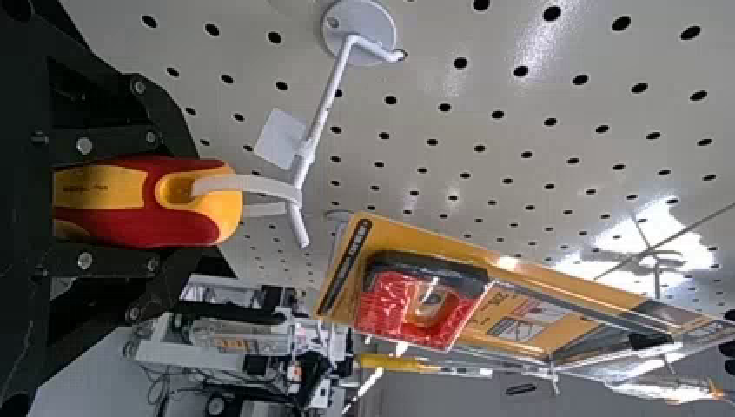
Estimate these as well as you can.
Prompt: How much distance separates the camera from the spot at pixel 264,225?
Response: 0.362 m.

Prompt: Is the spot at pixel 614,160 or the spot at pixel 311,249 the nearer one?
Response: The spot at pixel 614,160.

Prompt: Find the distance between the spot at pixel 365,150 and the camera.
Response: 0.249 m.

Prompt: From the camera's point of view, is the spot at pixel 642,351 more than 0.1 m away?
Response: Yes.

Prompt: Depth estimate for the spot at pixel 645,271, please.
Response: 0.374 m.

